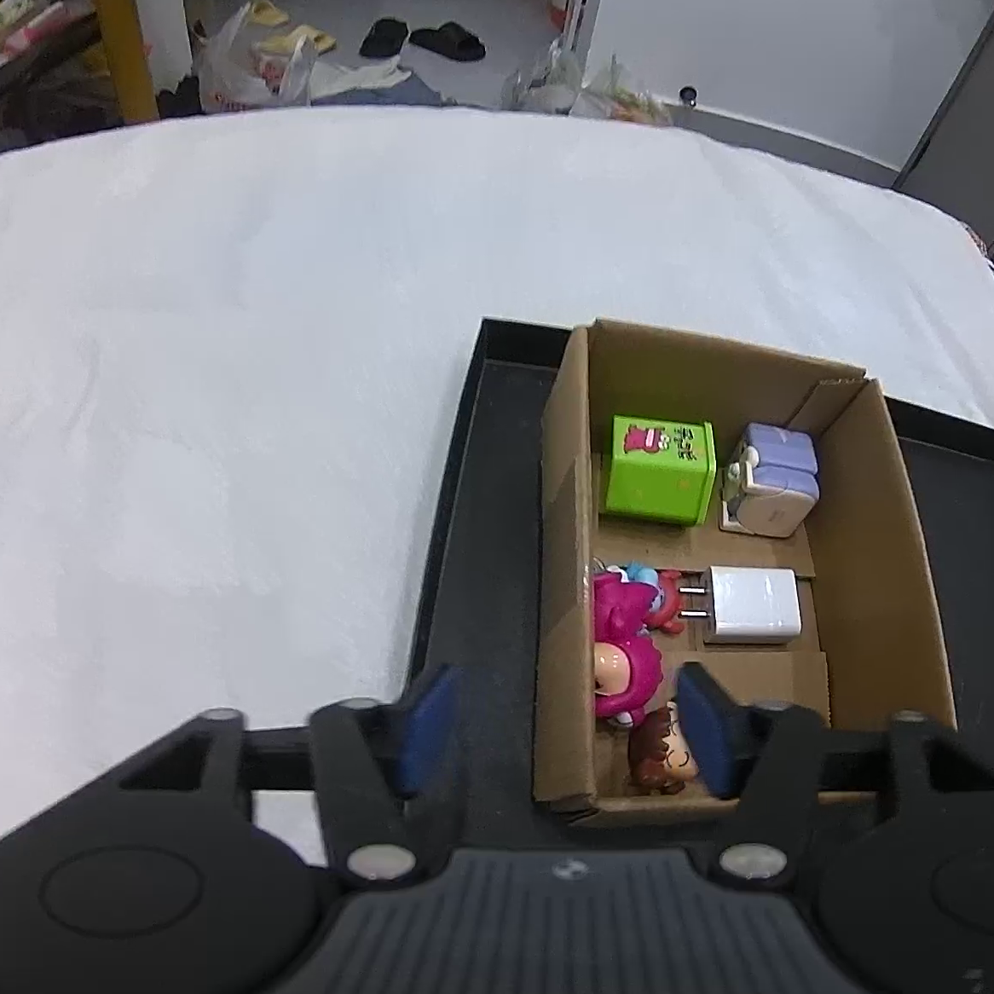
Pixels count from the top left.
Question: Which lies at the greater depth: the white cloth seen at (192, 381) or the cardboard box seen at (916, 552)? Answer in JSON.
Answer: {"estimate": "white cloth"}

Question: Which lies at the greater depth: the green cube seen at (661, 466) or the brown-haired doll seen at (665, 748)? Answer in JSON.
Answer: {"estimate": "green cube"}

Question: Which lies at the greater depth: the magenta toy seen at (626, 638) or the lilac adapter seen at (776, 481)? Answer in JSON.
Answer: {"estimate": "lilac adapter"}

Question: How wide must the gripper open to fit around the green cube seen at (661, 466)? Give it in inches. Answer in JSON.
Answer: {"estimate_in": 2.0}

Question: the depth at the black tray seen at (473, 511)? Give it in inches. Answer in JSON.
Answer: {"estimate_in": 12.9}

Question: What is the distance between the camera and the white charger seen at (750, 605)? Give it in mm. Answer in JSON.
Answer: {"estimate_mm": 302}

